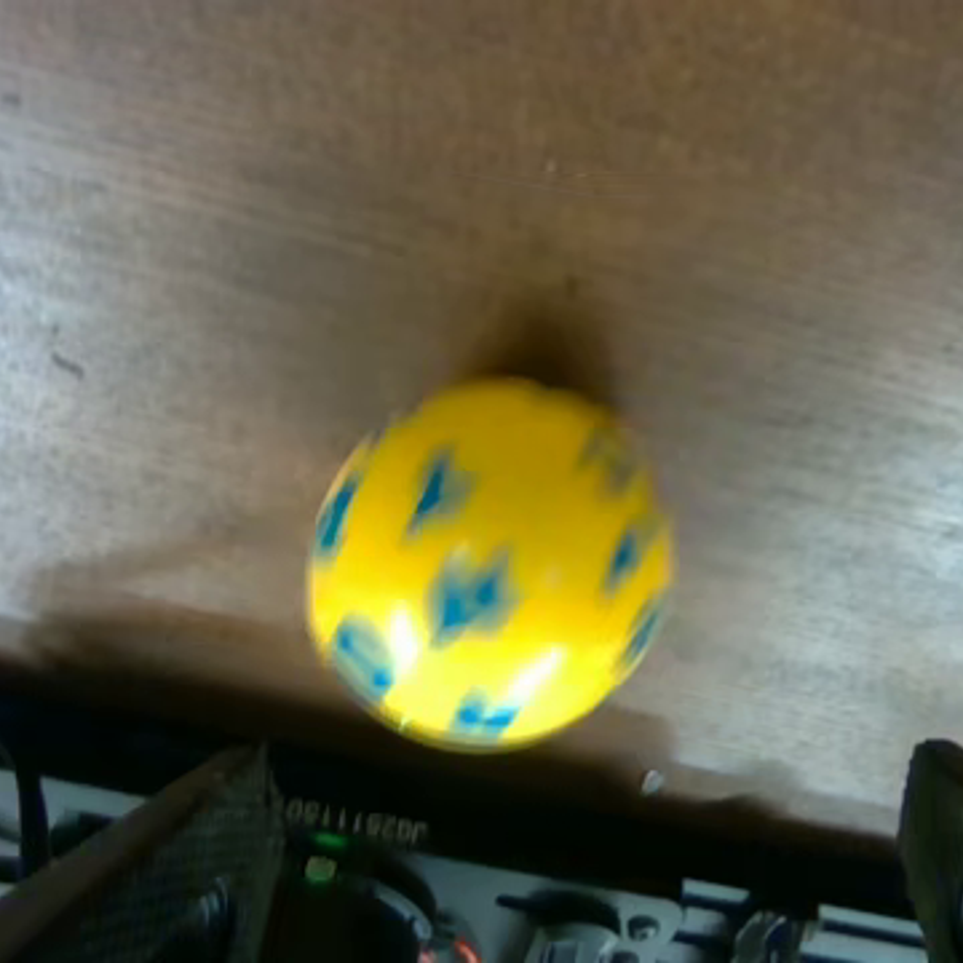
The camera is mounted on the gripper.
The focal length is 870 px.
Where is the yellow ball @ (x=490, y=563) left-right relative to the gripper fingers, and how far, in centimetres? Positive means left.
1.5
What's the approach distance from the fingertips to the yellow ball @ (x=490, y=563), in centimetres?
4.4
